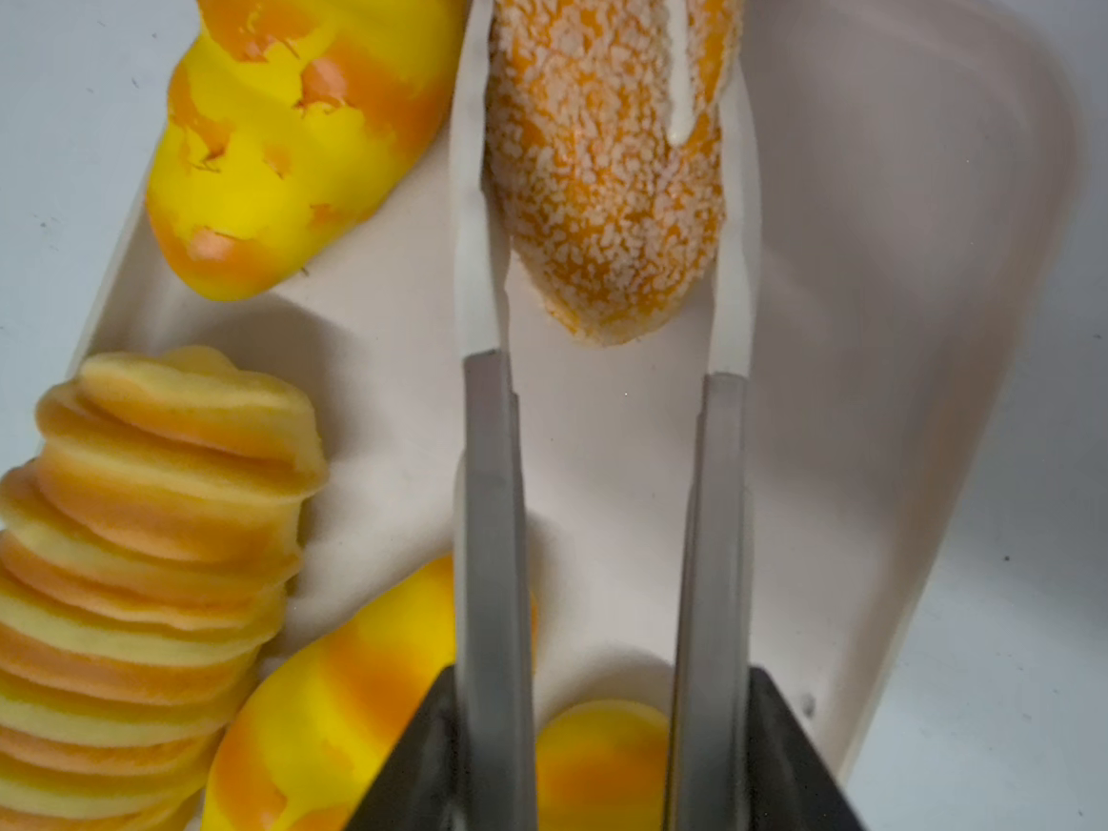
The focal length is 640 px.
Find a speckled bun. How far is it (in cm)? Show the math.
Location: (604, 154)
Edges: (491, 80), (725, 78)
Apparent span = √((725 − 491)² + (80 − 78)²) = 234 px
Actual span ≈ 4.3 cm
Depth = focal length × actual span ÷ apparent span = 640 × 4.3 ÷ 234 = 11.8 cm
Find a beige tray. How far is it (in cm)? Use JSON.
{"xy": [916, 118], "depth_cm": 17.6}
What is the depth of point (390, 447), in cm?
17.6
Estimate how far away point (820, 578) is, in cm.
17.4
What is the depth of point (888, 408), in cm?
17.5
